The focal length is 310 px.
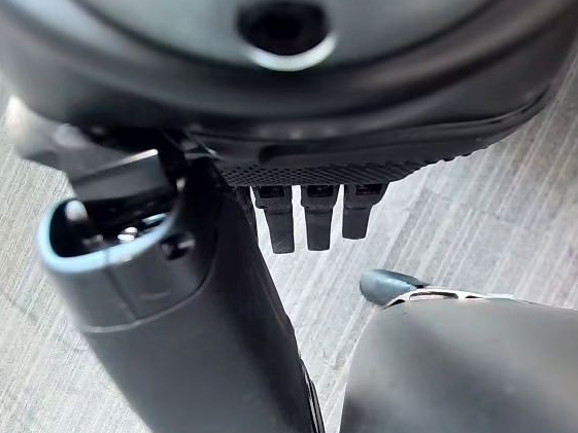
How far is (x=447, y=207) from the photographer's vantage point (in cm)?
58.4

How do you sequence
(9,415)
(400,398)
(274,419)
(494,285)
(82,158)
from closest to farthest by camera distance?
(82,158)
(274,419)
(400,398)
(494,285)
(9,415)

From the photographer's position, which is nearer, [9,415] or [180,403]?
[180,403]

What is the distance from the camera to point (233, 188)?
97 mm

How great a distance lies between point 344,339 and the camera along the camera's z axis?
615mm

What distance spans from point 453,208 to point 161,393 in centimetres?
62.3

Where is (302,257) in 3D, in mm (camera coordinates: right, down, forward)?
(29, 89, 665)

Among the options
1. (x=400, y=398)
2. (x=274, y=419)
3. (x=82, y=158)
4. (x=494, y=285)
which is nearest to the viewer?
(x=82, y=158)

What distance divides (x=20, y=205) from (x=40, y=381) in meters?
0.433

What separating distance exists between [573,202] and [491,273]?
18.5 cm

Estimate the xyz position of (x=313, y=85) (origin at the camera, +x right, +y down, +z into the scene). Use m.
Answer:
(0.004, -0.020, 0.048)

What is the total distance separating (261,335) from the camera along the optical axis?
0.231 ft

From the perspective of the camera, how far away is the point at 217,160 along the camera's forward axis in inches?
2.73

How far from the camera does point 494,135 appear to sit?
0.067 m

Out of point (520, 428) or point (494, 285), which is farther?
point (494, 285)

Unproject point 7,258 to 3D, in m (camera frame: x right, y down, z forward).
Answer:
(-0.718, 0.109, 0.819)

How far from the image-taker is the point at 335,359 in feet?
2.020

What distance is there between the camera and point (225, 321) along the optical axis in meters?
0.061

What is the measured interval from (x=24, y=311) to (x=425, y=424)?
38.80 inches

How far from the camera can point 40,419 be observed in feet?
2.373
